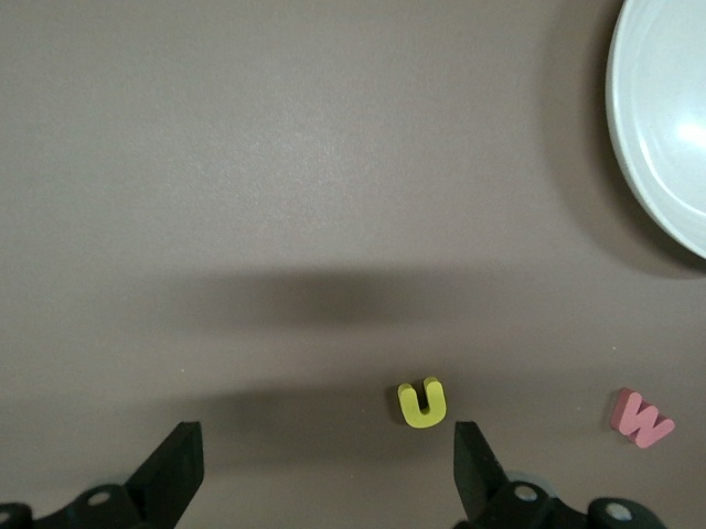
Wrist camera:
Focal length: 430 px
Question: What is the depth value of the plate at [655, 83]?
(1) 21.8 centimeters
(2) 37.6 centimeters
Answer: (1) 21.8 centimeters

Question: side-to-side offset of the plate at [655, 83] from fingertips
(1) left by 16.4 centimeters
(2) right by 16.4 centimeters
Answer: (2) right by 16.4 centimeters

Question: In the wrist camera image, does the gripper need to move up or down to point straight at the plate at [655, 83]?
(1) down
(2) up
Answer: (2) up

